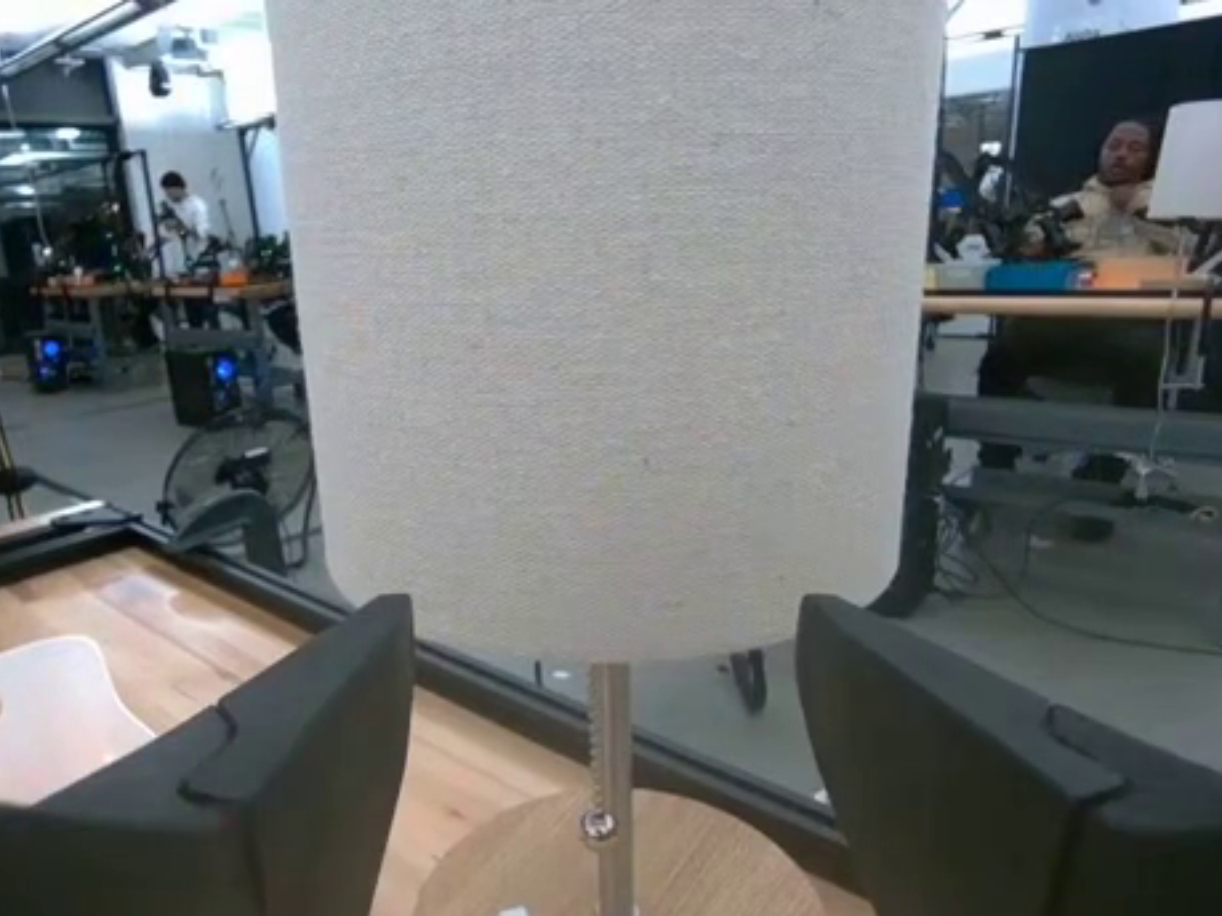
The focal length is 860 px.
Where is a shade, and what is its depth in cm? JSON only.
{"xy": [605, 182], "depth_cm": 17.1}
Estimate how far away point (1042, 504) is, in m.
2.515
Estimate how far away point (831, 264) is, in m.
0.177
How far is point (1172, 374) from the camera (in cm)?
187.4
